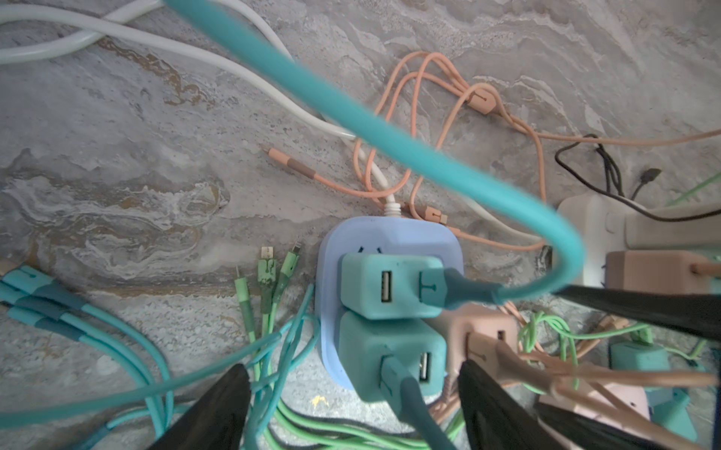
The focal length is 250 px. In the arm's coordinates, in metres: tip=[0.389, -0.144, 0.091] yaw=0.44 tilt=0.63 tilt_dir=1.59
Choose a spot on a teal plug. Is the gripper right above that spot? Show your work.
Teal plug: at (369, 339)
Going straight down, the gripper lands at: (326, 336)
Gap right in the image ≈ 0.009 m
Gap up in the image ≈ 0.010 m
Image right, in the arm's axes = (cos(yaw), sin(yaw)) = (cos(0.44), sin(0.44)) = (0.905, 0.426)
Image up, in the arm's axes = (-sin(yaw), cos(yaw)) = (-0.426, 0.905)
Move = gap right × image right + gap up × image up = 0.009 × (0.905, 0.426) + 0.010 × (-0.426, 0.905) = (0.004, 0.013) m
New position = tip + move = (0.389, -0.144) + (0.004, 0.013) = (0.393, -0.131) m
Distance to move = √(0.004² + 0.013²) = 0.014 m
Lined up (within 0.02 m)? 0.014 < 0.02, so yes
